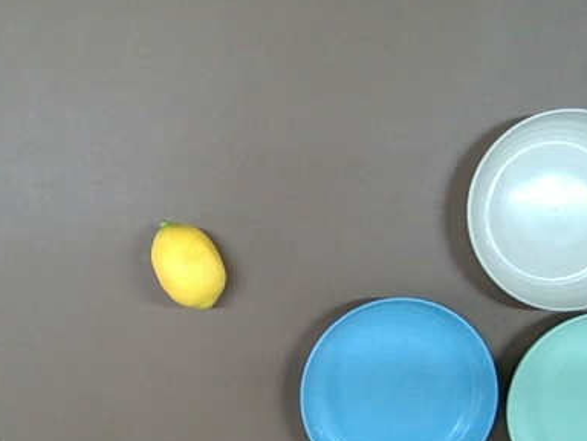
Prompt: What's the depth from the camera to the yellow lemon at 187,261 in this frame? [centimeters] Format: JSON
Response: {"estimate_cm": 54.8}

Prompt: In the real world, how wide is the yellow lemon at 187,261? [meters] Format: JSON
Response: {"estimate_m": 0.067}

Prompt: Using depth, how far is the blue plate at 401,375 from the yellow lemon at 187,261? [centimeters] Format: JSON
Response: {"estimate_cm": 25.6}

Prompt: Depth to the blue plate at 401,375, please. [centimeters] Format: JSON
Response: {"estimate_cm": 61.1}

